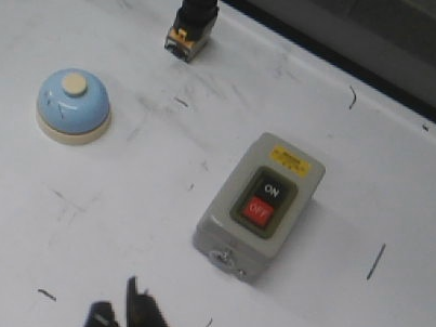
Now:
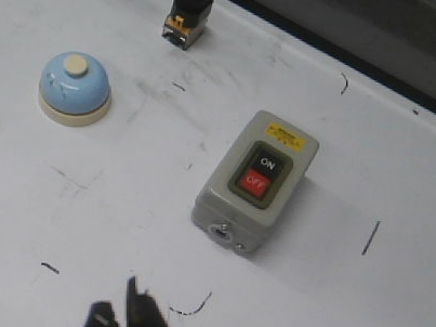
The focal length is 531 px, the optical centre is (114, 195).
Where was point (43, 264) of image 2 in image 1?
[40, 291]
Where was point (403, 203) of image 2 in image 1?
[410, 225]
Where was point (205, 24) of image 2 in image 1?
[209, 35]
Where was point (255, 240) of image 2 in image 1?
[258, 268]
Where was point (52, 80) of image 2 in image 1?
[50, 99]
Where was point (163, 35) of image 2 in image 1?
[166, 46]
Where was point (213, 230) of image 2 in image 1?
[215, 255]
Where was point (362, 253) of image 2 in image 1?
[367, 279]
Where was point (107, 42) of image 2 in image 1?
[108, 54]
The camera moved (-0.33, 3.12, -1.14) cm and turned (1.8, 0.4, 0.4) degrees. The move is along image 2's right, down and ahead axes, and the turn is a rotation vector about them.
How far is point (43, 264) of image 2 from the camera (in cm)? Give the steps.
Same point in image 1: (40, 291)
Lens distortion: small
Without the rotation = (40, 291) rotated by (-1.8, -0.4, -0.4) degrees = (36, 309)
Parallax in y = 309 − 264 = 45 px
Pixels from centre = 309 − 195 = 114 px
Depth = (focal length × move down − pixels from centre × move ahead) ÷ parallax = (531 × 3.12 − 114 × (-1.14)) ÷ 45 = (1656.72 − (-129.96)) ÷ 45 = 1786.68 ÷ 45 = 39.7 cm
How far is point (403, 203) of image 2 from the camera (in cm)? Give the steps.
Same point in image 1: (410, 225)
Lens distortion: small
Without the rotation = (410, 225) rotated by (-1.8, -0.4, -0.4) degrees = (406, 240)
Parallax in y = 240 − 203 = 37 px
Pixels from centre = 240 − 195 = 45 px
Depth = (focal length × move down − pixels from centre × move ahead) ÷ parallax = (531 × 3.12 − 45 × (-1.14)) ÷ 37 = (1656.72 − (-51.3)) ÷ 37 = 1708.02 ÷ 37 = 46.2 cm
